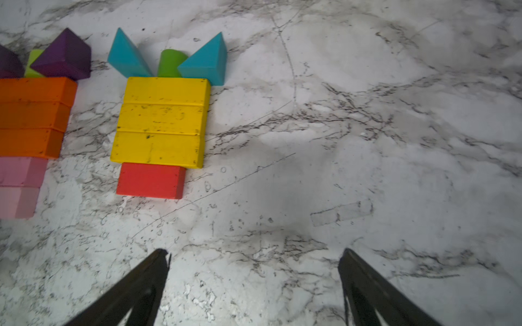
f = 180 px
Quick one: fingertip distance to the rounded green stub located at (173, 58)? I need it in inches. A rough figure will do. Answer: Approx. 8in.
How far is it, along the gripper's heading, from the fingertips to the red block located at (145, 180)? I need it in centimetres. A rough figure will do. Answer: Approx. 9cm.
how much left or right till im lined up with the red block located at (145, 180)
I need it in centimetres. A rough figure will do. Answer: Left: 11cm.
